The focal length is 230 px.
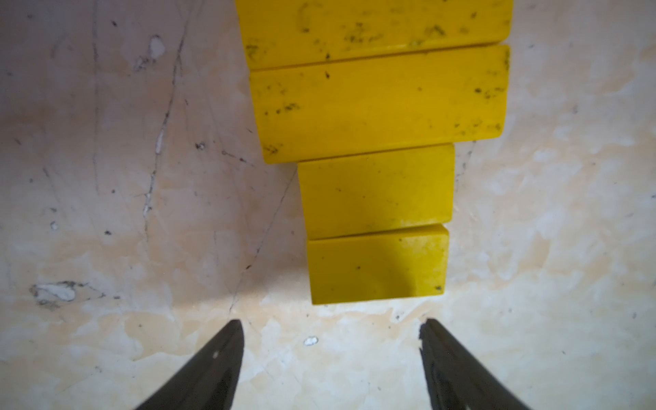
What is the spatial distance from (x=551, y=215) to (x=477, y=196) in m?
0.040

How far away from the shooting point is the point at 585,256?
11.9cm

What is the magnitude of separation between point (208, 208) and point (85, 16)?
7.6 centimetres

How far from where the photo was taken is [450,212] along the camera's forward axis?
9.3cm

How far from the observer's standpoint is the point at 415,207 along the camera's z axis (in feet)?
0.303

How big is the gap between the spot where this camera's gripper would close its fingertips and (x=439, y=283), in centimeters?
5.1

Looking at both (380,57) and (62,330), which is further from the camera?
(62,330)

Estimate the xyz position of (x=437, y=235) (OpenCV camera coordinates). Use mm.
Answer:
(43, 12, 95)

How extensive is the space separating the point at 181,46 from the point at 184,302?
0.108 metres

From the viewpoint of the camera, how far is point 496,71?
0.261 ft

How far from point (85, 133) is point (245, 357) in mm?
123

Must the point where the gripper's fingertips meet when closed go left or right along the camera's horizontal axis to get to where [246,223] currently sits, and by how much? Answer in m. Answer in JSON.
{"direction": "left", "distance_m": 0.039}

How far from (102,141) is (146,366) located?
113mm

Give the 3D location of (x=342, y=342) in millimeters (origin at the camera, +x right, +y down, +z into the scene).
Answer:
(6, 72, 128)

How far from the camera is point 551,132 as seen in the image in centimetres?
10.0

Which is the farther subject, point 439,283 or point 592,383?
point 592,383

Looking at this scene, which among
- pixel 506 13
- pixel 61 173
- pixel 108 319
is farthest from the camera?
pixel 108 319

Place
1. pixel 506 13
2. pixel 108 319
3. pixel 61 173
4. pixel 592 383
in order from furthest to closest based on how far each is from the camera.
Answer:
1. pixel 592 383
2. pixel 108 319
3. pixel 61 173
4. pixel 506 13

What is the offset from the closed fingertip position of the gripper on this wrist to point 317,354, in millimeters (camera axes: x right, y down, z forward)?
(-8, 29, 34)

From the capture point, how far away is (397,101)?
0.265 ft

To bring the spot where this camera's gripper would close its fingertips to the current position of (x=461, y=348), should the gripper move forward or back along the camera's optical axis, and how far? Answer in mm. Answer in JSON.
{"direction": "back", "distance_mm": 18}

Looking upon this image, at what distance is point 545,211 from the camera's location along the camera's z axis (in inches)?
4.36

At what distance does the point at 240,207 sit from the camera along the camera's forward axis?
10.4cm

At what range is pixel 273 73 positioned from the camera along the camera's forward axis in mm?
77

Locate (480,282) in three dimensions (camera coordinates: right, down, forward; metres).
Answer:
(0.078, 0.039, 0.120)

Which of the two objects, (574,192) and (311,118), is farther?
(574,192)

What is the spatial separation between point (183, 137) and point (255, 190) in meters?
0.035
